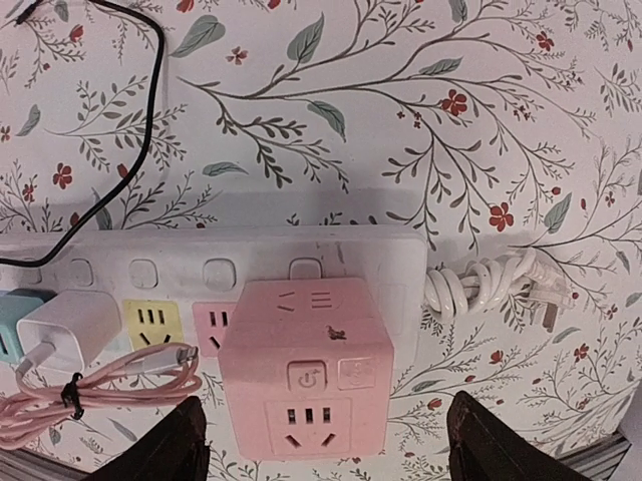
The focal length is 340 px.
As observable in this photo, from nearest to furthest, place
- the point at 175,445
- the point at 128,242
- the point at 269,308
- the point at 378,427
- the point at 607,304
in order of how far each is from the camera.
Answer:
the point at 175,445
the point at 378,427
the point at 269,308
the point at 128,242
the point at 607,304

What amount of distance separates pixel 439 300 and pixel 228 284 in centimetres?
10.9

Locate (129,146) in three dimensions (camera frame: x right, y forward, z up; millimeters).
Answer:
(-111, 172, 53)

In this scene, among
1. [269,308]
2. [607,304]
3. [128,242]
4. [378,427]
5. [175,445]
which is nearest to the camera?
[175,445]

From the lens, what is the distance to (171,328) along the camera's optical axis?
166 mm

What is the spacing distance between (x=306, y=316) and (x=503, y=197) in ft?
0.476

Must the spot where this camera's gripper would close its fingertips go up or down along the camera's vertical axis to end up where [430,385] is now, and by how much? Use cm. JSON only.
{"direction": "down", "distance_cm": 5.1}

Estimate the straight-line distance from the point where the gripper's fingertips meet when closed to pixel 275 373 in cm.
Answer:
2.4

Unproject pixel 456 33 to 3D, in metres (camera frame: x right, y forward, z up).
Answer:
(0.080, 0.167, 0.122)

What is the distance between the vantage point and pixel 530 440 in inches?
9.76

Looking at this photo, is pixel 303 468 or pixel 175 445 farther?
pixel 303 468

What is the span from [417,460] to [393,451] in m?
0.029

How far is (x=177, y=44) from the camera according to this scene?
0.526 ft

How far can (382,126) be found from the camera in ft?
0.586

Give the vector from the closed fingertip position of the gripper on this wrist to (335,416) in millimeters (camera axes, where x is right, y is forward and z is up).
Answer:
(3, 20, -12)

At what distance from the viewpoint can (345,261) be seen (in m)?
0.162

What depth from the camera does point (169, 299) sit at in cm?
16.2

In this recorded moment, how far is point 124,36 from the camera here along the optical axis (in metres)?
0.156

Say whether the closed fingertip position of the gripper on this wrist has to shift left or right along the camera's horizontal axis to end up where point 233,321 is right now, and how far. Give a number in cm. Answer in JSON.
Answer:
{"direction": "left", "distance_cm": 3.5}

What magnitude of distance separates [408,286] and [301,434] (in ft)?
0.290

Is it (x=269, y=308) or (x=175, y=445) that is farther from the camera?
(x=269, y=308)

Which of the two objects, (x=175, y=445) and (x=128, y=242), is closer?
(x=175, y=445)

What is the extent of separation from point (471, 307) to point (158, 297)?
0.545 ft

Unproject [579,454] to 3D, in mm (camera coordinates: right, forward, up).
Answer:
(318, 281, -268)

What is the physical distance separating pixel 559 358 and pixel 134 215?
13.01 inches

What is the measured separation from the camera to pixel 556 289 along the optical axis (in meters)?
0.183

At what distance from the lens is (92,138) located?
168mm
